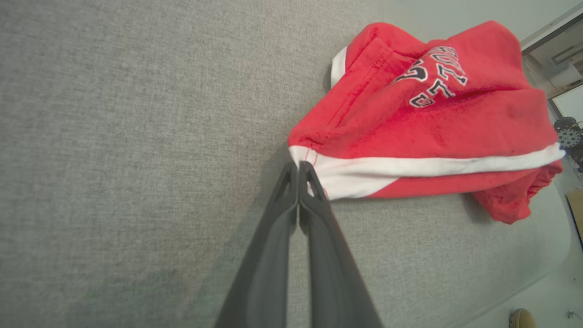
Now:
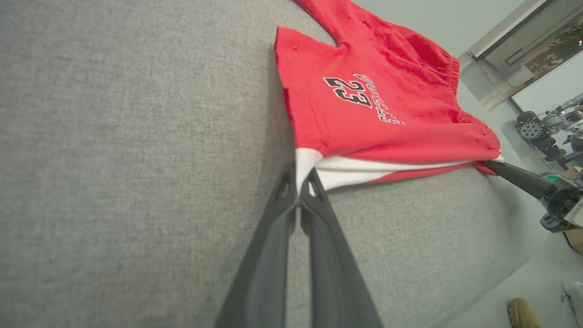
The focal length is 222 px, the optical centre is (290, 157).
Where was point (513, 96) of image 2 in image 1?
[555, 98]
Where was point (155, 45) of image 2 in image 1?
[205, 54]
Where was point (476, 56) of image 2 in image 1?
[522, 50]
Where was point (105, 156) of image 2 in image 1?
[163, 169]
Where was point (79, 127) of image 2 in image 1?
[140, 140]
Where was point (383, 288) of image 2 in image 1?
[396, 302]
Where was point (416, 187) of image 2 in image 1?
[441, 206]
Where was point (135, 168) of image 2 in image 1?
[188, 181]
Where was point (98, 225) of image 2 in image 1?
[158, 233]
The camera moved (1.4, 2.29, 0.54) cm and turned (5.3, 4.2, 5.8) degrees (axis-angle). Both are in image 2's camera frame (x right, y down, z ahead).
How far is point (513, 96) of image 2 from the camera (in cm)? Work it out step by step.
Match in image 1: (555, 98)
Lens distortion: too large to triangulate
Depth by eye ≈ 318.5 cm
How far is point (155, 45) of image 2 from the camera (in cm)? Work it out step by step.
Match in image 1: (205, 54)
Lens distortion: small
With the camera's turn undone = (205, 54) rotated by (-5.3, -4.2, -5.8) degrees = (180, 85)
Parallax in y = 85 − 45 = 40 px
Pixels from centre = 85 − 157 = -72 px
Depth = (focal length × move down − pixels from centre × move ahead) / parallax = (222 × 2.29 − (-72) × 0.54) / 40 = (508.38 − (-38.88)) / 40 = 547.26 / 40 = 13.7 cm
